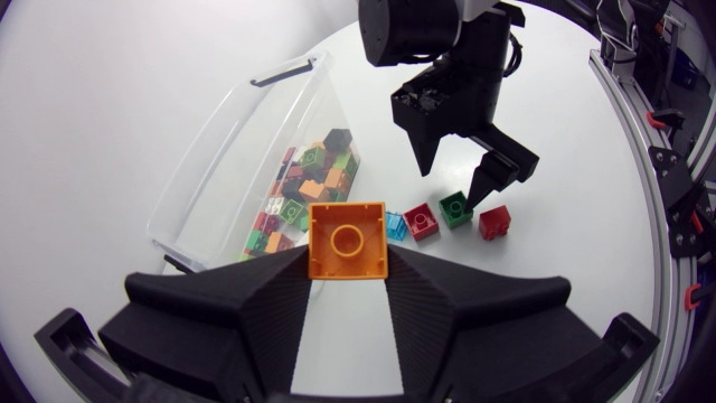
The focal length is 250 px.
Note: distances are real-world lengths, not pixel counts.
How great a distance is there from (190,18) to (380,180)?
0.65 meters

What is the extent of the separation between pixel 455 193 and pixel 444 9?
205 mm

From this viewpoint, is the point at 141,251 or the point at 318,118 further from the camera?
the point at 141,251

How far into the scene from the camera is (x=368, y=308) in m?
0.26

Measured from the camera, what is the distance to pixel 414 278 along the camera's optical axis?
0.07 meters

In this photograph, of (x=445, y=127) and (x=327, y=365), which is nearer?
(x=445, y=127)

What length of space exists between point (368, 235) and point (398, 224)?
0.613ft

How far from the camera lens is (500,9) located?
0.458ft

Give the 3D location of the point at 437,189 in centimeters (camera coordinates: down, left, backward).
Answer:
(0.9, -11.8, -31.6)

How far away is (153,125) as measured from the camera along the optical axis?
452mm

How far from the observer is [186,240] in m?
0.28

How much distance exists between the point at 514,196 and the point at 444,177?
9.8 centimetres

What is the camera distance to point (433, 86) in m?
0.18

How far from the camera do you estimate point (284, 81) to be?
34.4 cm

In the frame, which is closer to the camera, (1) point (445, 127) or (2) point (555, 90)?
(1) point (445, 127)

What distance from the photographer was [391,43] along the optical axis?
135 mm

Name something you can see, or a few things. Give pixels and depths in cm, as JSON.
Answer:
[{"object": "orange brick", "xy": [348, 237], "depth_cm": 10.3}]

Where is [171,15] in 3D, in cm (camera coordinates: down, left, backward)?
(-42.6, 44.8, -42.2)
